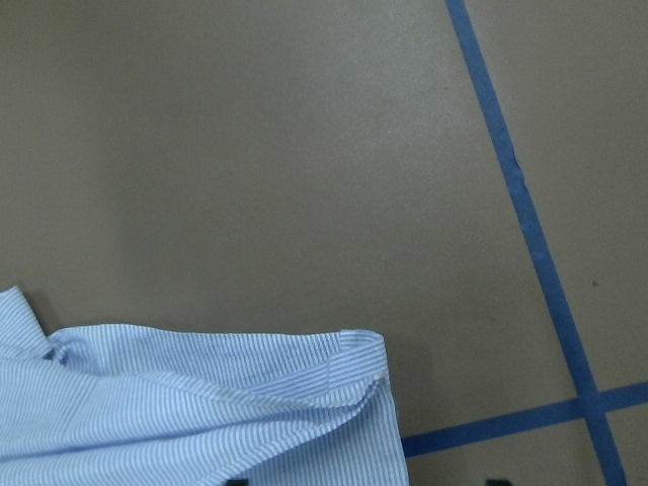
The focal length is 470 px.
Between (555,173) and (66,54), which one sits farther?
(66,54)

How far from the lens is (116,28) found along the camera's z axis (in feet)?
1.01

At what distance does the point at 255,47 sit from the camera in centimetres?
29.1

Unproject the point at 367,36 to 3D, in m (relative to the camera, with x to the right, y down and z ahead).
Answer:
(0.025, -0.123, 0.281)

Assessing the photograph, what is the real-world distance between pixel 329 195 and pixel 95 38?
7.63 inches

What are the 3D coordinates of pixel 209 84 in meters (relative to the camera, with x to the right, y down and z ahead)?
(-0.072, -0.098, 0.291)

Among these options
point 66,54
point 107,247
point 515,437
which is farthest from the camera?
point 66,54

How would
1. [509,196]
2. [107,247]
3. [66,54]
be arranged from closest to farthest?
1. [509,196]
2. [107,247]
3. [66,54]

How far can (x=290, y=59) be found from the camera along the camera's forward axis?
0.939 feet

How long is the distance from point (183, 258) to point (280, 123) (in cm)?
9.8

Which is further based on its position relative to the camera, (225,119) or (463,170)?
(225,119)

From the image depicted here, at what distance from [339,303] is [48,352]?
0.17 m

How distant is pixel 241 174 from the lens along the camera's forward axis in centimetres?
27.6

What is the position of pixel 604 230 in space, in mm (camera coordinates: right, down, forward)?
(146, -6, 244)

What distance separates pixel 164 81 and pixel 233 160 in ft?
0.24

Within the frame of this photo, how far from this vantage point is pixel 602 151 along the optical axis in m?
0.25

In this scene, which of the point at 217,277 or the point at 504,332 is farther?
the point at 217,277

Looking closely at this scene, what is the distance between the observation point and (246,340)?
10.13 inches

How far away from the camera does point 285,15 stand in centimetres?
29.2

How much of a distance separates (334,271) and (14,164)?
0.21 m

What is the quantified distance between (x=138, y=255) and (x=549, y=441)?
0.24 metres

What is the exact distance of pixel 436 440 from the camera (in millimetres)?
236

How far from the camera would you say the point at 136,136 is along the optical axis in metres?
0.29
